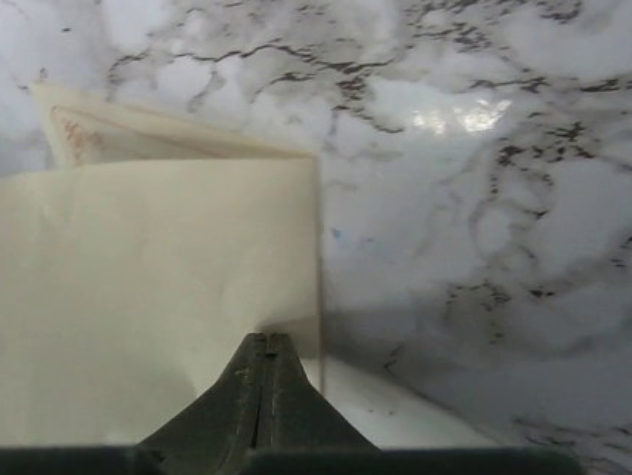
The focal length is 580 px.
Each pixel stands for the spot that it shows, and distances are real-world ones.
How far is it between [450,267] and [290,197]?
0.038 meters

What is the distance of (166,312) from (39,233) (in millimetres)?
42

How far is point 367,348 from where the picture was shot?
13.8cm

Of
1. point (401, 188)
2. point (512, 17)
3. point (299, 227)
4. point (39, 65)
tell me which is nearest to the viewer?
point (512, 17)

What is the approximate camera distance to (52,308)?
0.165m

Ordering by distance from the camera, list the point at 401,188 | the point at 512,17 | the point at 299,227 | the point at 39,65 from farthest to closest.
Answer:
the point at 39,65
the point at 299,227
the point at 401,188
the point at 512,17

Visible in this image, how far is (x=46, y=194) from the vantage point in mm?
157

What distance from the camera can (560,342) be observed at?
10.5cm

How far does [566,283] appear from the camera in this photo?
9.9 cm

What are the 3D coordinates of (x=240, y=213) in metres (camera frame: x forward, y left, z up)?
(0.138, 0.018, 0.005)

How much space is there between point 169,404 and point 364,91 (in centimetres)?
12.0

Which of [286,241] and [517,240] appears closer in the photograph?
[517,240]

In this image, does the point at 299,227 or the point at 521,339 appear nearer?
the point at 521,339

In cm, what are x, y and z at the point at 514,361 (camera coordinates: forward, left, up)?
(11.4, -3.9, -2.4)

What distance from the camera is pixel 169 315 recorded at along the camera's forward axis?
163mm

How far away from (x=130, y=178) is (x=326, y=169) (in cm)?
5.9

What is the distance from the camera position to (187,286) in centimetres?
15.5

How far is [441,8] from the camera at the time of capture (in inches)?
3.54

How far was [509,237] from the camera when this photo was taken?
10.1 centimetres

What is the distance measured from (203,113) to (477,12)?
6.7 centimetres

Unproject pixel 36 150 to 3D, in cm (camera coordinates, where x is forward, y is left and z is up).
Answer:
(18.9, 9.2, 2.9)

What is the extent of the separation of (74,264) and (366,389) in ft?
0.290

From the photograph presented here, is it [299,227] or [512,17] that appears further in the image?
[299,227]
